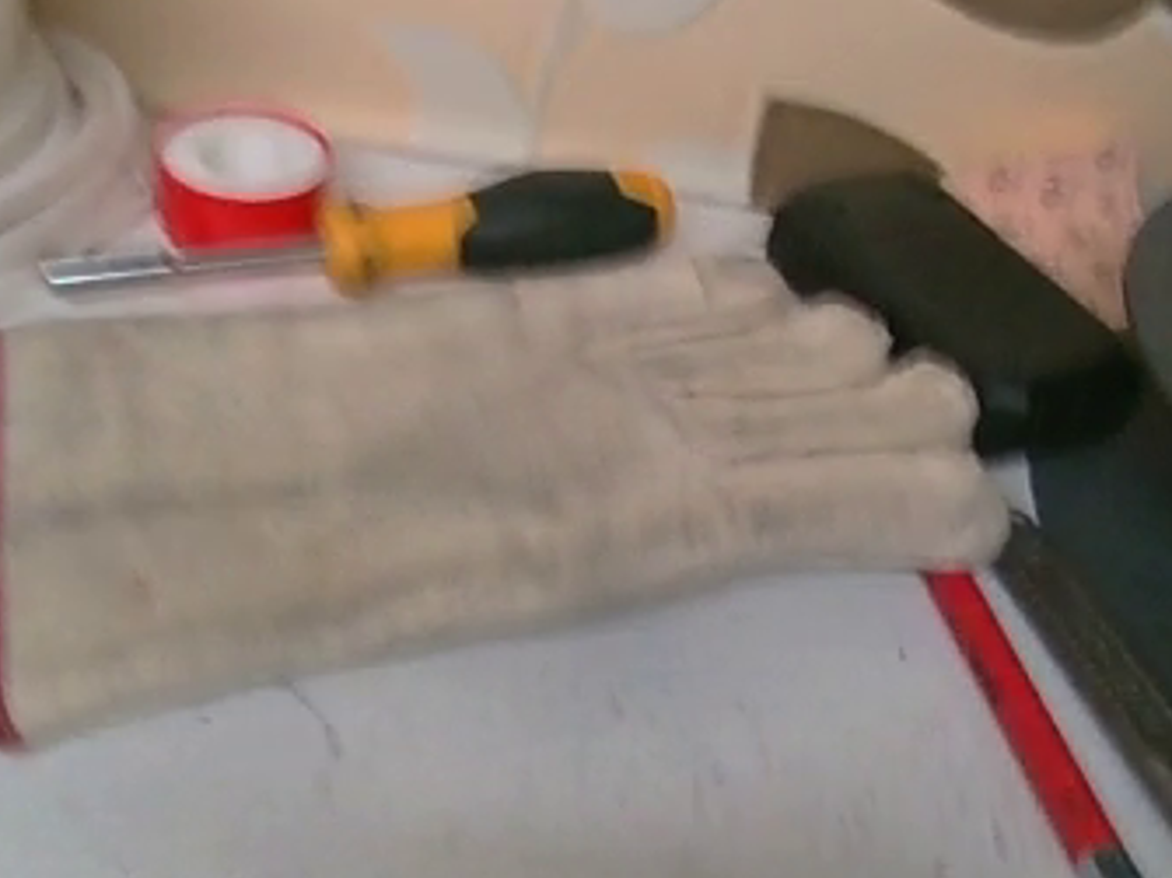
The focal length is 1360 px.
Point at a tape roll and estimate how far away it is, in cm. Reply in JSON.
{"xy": [243, 176], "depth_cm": 39.3}
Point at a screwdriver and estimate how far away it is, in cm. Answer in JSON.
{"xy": [554, 218], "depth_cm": 39.6}
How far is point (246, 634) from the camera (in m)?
0.289
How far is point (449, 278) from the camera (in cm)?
39.3
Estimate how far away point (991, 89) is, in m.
0.458
